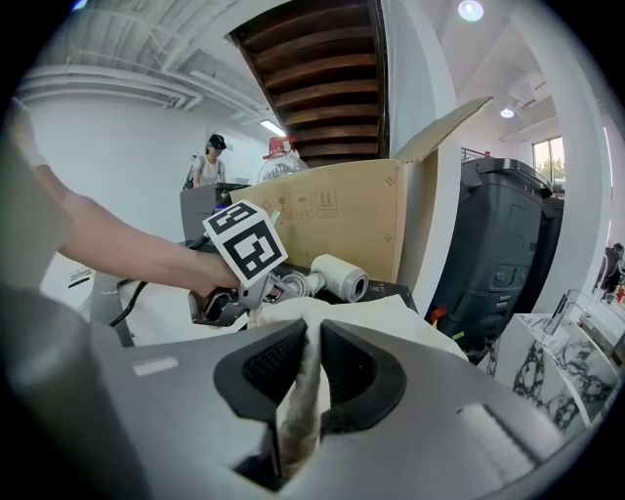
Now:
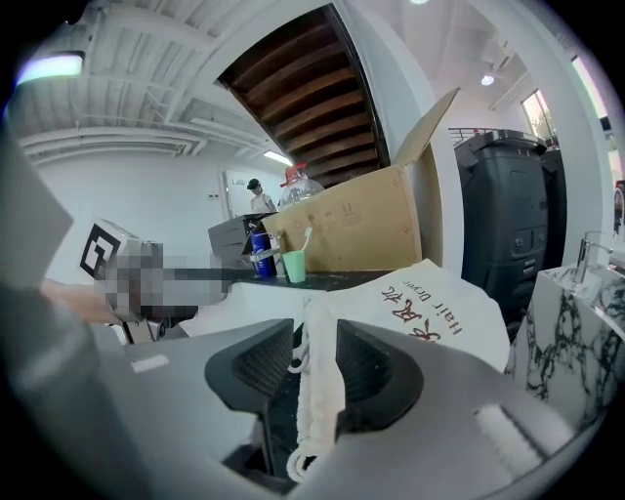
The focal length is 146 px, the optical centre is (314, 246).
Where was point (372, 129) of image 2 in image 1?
[379, 123]
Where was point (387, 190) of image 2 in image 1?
[377, 187]
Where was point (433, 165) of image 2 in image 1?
[434, 174]
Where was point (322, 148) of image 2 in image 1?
[322, 130]
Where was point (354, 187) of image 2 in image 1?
[339, 173]
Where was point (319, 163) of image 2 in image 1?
[315, 144]
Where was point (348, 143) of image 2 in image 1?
[350, 130]
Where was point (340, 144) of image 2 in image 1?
[342, 129]
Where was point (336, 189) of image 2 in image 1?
[317, 172]
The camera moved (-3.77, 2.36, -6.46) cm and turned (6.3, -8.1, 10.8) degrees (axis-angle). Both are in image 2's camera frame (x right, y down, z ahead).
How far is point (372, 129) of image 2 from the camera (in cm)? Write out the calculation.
Same point in image 1: (379, 123)
Lens distortion: too large to triangulate
Depth ≈ 143.7 cm
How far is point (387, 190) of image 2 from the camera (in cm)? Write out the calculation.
Same point in image 1: (377, 187)
Lens distortion: too large to triangulate
Depth ≈ 33.1 cm
